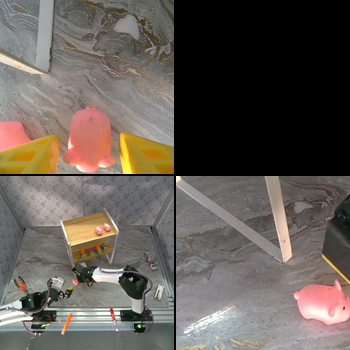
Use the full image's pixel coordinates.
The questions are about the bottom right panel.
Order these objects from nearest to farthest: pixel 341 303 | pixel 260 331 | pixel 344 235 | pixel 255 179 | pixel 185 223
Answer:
pixel 344 235 < pixel 341 303 < pixel 260 331 < pixel 185 223 < pixel 255 179

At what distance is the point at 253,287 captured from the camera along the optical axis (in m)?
0.267

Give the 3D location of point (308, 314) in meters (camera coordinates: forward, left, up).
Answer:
(0.229, -0.038, -0.044)

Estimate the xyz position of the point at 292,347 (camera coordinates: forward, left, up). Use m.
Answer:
(0.229, -0.025, -0.071)

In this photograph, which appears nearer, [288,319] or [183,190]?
[288,319]

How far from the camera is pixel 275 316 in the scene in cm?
24.6

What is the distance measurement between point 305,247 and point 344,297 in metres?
0.082

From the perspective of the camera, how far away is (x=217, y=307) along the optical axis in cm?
26.1

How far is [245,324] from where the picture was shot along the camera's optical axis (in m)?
0.247

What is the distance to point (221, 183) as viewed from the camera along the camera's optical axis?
14.29 inches

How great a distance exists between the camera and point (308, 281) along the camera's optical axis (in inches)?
10.28

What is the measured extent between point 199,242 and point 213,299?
0.076 m

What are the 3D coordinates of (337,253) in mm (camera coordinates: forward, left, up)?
(193, -54, 7)

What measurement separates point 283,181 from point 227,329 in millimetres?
201

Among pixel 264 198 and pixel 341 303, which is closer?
pixel 341 303

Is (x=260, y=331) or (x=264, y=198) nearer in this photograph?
(x=260, y=331)

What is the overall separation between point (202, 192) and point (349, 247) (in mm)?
240

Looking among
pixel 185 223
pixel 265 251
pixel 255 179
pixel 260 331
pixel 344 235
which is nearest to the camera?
pixel 344 235

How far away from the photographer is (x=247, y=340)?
9.37 inches

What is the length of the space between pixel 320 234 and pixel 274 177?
0.116 metres

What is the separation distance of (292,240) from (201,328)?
0.126 metres

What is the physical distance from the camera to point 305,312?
22.9 cm

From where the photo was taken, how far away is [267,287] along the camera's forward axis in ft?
0.867
